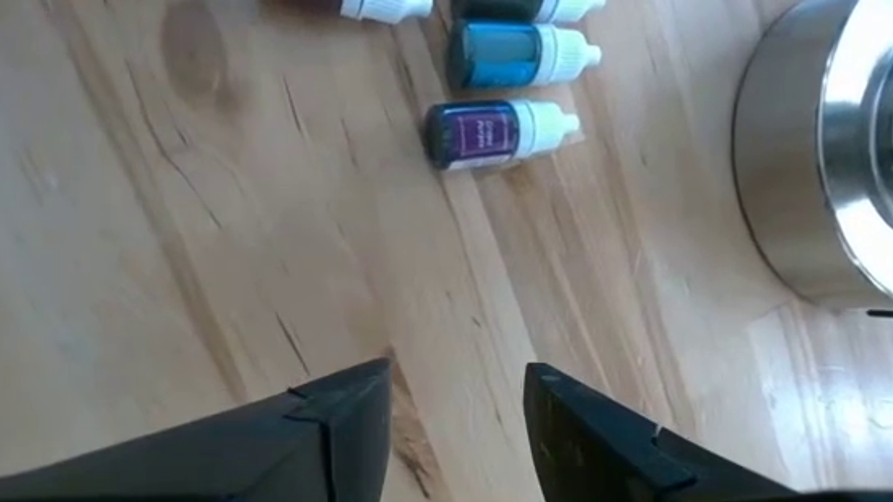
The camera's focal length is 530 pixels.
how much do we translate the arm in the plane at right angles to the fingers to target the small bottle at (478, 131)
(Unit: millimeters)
Go 7 mm to the right and 46 mm up.
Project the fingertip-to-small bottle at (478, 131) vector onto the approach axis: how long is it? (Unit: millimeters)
Something like 61 mm.
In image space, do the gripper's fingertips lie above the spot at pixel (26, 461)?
Yes.
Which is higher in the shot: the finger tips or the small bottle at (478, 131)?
The small bottle at (478, 131) is higher in the shot.
